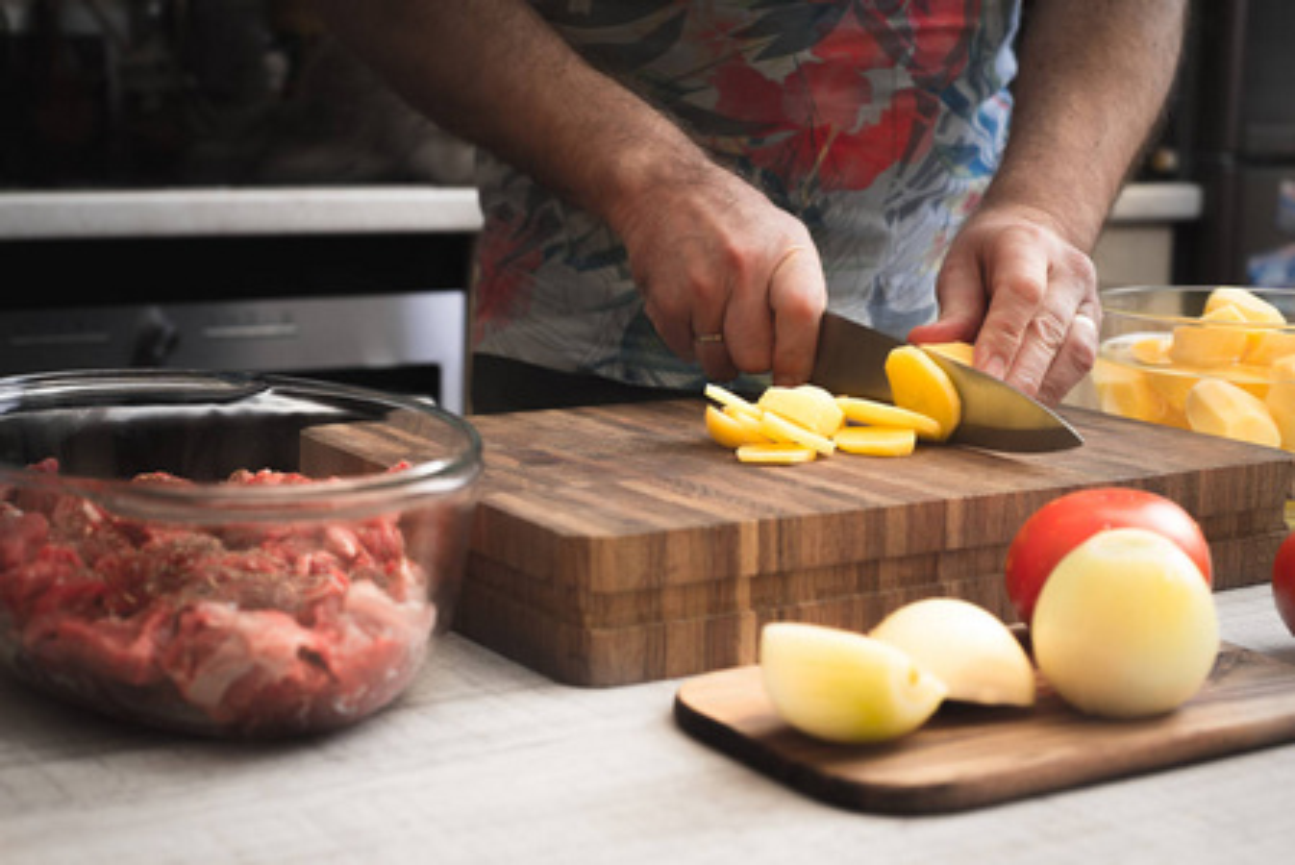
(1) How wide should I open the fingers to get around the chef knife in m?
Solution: 0.05
